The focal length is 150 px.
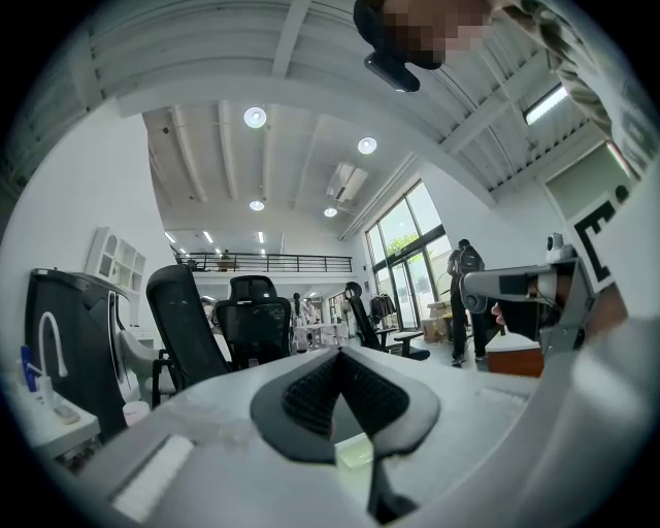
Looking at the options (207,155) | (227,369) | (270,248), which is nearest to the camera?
(227,369)

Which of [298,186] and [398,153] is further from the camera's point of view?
[298,186]

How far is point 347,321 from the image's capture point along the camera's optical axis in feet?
19.912

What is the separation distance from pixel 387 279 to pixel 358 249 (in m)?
1.931

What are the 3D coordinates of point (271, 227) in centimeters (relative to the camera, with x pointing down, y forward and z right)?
(-169.6, 601.7, -259.4)

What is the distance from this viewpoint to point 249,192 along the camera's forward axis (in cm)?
537.2

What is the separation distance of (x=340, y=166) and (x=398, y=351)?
4.699 m

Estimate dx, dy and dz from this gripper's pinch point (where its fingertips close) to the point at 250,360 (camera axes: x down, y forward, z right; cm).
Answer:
(49.4, 66.9, -51.2)

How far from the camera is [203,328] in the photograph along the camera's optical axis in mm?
261

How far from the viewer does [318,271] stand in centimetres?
627.8

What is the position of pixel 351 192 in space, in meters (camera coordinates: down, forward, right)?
(-2.656, 5.065, 0.565)

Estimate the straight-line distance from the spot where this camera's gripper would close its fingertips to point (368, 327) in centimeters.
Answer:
115.7

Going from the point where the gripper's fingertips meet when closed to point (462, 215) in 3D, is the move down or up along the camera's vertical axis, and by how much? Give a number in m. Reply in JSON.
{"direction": "up", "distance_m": 1.192}

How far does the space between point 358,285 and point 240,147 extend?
554.6 centimetres

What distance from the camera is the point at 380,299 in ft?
16.289

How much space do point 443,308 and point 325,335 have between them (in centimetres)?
260.9

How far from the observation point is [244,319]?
0.818m

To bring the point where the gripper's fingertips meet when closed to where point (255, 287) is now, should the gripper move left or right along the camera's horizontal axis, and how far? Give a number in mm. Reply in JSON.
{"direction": "left", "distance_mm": 477}

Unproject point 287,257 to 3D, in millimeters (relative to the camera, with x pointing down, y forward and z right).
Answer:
(-451, 6059, -1908)

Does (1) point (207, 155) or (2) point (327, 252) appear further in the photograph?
(2) point (327, 252)

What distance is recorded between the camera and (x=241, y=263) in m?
5.338

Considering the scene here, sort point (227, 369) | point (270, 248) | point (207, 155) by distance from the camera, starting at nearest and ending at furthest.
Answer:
point (227, 369), point (207, 155), point (270, 248)

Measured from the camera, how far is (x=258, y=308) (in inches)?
33.05

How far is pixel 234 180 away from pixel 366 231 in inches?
218.58

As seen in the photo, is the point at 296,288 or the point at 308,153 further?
the point at 296,288

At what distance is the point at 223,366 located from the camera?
0.271 metres

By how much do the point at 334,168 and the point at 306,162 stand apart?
0.958 meters
